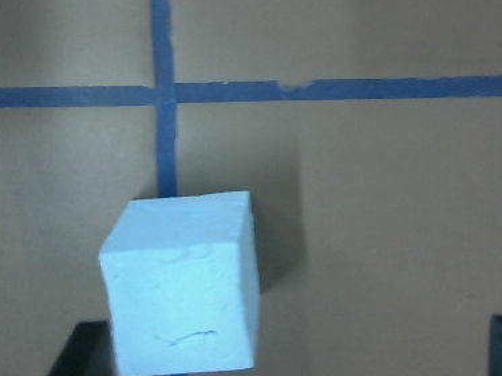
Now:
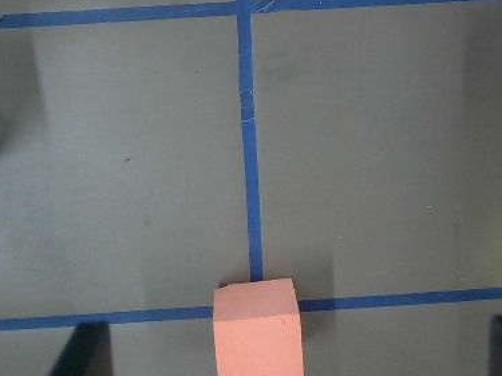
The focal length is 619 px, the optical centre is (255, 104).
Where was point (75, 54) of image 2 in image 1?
[417, 142]
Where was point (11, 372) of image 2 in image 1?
out of view
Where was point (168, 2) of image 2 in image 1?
out of view
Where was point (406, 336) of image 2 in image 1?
out of view
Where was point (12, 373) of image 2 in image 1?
out of view
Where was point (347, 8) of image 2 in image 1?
out of view
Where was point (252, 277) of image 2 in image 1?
out of view
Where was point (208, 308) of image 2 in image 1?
out of view
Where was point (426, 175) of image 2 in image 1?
out of view
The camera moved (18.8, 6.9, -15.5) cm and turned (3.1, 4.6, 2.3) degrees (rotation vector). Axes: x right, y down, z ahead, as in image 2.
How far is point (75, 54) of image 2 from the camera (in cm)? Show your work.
Match in image 1: (417, 142)
Lens distortion: small
Corrected for the turn = (417, 142) rotated by (-3.1, -4.6, -2.3) degrees = (368, 169)
Parallax in x = 368 − 75 = 293 px
Pixels from centre = 368 − 255 = 113 px
Depth = (focal length × move right − pixels from centre × move ahead) ÷ parallax = (619 × 18.8 − 113 × (-15.5)) ÷ 293 = (11637.2 − (-1751.5)) ÷ 293 = 13388.7 ÷ 293 = 45.7 cm
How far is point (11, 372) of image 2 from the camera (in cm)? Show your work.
Match in image 1: out of view, so can't triangulate
Depth ≈ 50.5 cm
